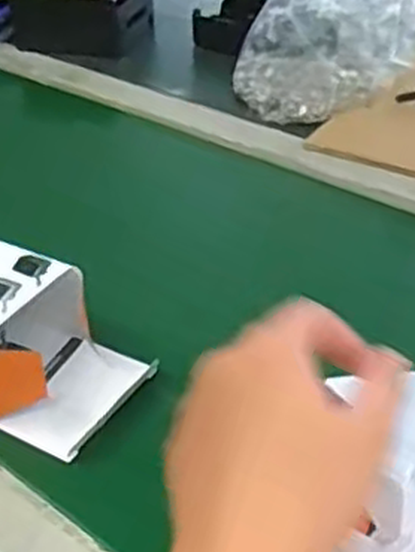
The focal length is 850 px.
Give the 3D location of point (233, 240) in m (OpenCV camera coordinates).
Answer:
(0.025, -0.035, 0.866)

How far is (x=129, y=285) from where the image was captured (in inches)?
39.22

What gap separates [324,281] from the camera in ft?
2.632

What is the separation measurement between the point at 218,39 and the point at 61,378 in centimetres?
56.5

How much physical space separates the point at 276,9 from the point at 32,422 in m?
0.557

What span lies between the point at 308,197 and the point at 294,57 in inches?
6.27

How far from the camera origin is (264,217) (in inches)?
32.91

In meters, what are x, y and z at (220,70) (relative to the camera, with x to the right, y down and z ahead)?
(0.014, -0.241, 1.008)

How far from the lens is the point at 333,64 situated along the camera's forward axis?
0.862 metres

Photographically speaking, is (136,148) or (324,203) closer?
(324,203)

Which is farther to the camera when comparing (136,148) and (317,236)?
(136,148)

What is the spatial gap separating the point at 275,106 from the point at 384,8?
0.145 meters

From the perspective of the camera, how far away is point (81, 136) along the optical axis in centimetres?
99.3

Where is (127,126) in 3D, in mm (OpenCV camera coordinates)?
(-89, -167, 940)

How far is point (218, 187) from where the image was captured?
87.1 centimetres

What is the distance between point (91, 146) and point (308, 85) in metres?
0.275

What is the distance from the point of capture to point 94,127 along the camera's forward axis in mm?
972

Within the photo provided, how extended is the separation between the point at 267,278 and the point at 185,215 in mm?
125

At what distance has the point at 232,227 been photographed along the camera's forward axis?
34.13 inches

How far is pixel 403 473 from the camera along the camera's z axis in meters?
0.395
